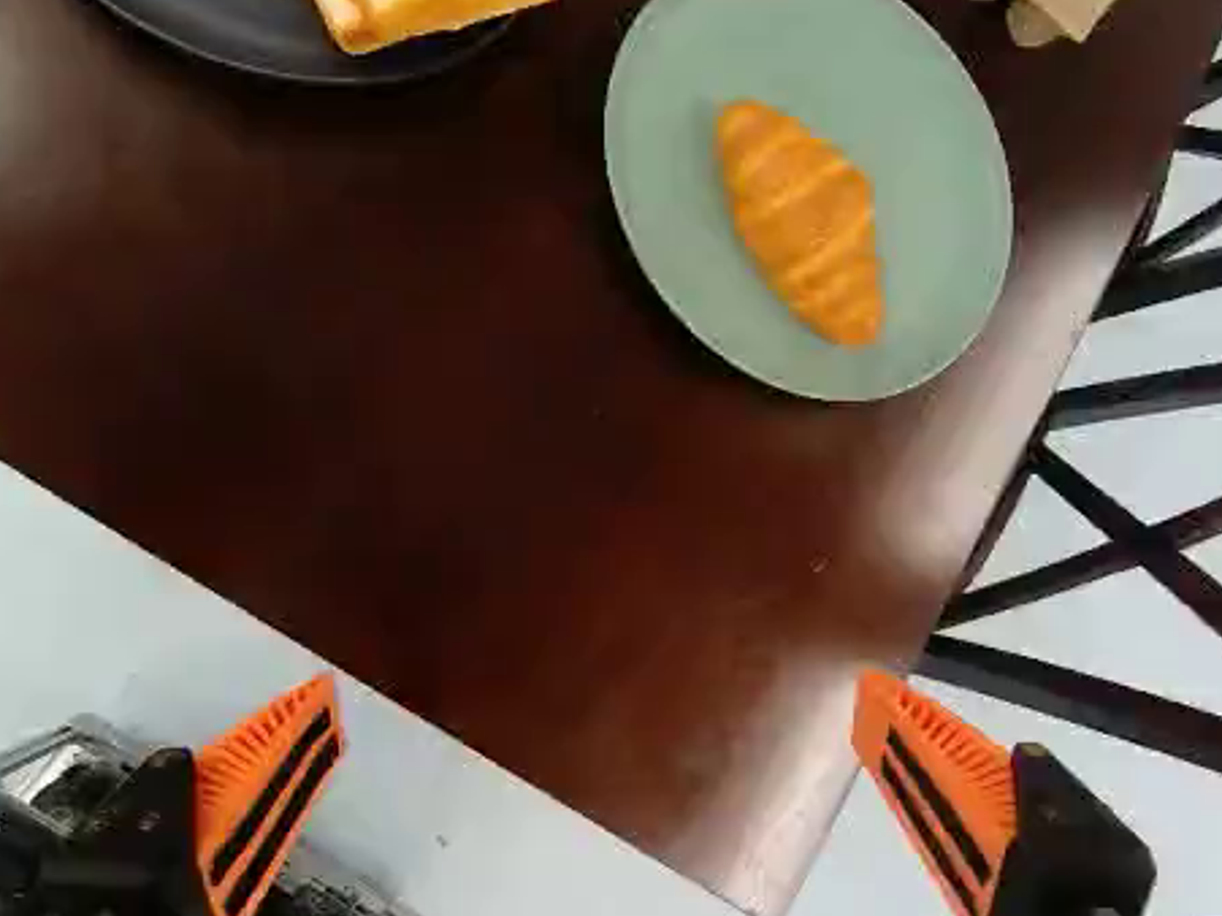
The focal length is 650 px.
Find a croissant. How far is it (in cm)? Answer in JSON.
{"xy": [797, 196], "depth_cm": 32.3}
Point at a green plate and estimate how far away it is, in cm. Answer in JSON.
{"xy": [784, 31], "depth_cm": 36.1}
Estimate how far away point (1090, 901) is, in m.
0.105
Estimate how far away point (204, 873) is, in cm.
11.7
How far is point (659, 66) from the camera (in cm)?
33.7
